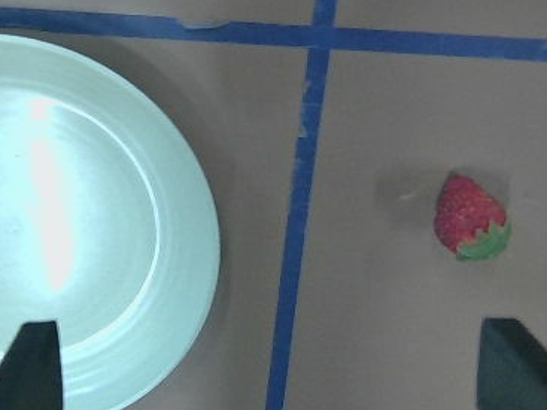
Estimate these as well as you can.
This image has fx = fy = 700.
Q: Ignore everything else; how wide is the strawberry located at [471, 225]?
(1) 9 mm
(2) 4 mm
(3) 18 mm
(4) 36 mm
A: 4
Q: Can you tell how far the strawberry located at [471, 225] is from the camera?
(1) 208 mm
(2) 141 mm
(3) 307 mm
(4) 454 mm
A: 3
